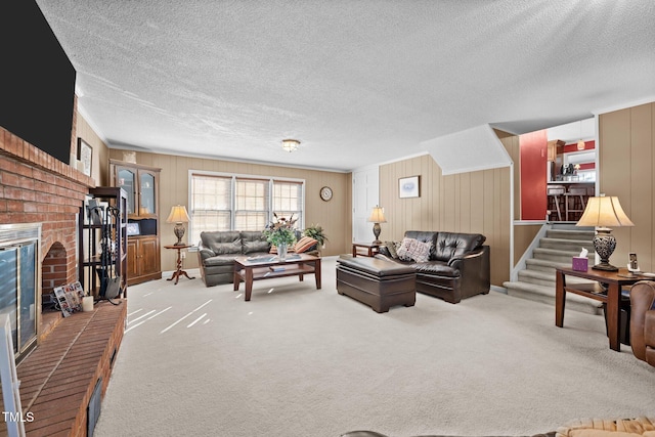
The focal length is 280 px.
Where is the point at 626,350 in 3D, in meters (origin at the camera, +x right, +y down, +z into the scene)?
(2.61, 1.15, 2.46)

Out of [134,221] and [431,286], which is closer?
[431,286]

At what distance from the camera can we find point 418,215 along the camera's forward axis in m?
6.09

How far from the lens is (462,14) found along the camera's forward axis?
1.82 m

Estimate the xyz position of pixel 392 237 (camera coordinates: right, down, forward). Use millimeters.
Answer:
(1558, 466, 6770)

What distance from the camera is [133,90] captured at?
9.74 feet

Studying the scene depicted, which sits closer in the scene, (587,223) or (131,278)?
(587,223)

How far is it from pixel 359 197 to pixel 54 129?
637 cm

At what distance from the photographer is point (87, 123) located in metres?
3.87

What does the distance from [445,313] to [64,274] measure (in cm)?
388

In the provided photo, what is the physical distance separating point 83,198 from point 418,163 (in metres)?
5.54

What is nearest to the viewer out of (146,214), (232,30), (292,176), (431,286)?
(232,30)

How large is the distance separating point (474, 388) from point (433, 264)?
2.43 meters

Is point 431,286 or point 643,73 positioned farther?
point 431,286

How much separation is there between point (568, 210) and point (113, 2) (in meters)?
8.20

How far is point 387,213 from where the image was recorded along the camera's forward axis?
22.6 feet

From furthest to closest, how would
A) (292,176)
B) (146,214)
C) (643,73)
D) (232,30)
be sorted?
(292,176) > (146,214) > (643,73) > (232,30)

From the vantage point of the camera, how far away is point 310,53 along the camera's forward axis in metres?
2.28

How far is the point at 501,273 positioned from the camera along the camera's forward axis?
4516mm

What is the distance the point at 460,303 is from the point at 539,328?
3.22 ft

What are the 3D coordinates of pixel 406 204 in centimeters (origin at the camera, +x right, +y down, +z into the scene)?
(179, -32, 637)

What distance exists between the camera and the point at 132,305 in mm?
3697

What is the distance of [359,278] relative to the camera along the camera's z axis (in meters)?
3.83
